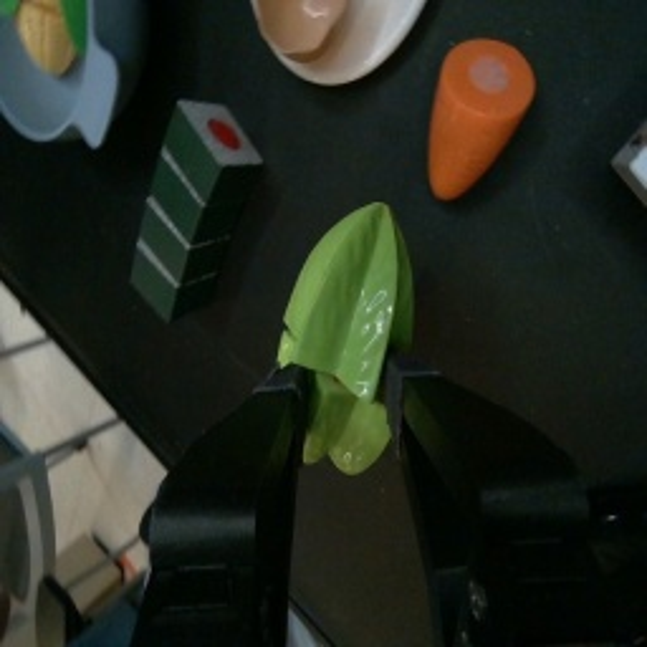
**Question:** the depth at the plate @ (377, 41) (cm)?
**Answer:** 19.9 centimeters from the camera.

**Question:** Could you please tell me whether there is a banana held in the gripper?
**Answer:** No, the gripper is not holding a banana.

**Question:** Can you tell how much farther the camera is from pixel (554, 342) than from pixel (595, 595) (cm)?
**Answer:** The gap is 13.7 centimeters.

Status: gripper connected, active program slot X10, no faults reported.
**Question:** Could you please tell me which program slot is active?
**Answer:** Slot X10

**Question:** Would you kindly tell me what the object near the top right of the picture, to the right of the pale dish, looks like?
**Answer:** An orange toy carrot

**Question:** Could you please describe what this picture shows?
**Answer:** A black gripper holds a green leafy-looking toy above a dark surface, with a toy carrot, a dark green block with white stripes, a pale dish and a grey-blue container nearby.

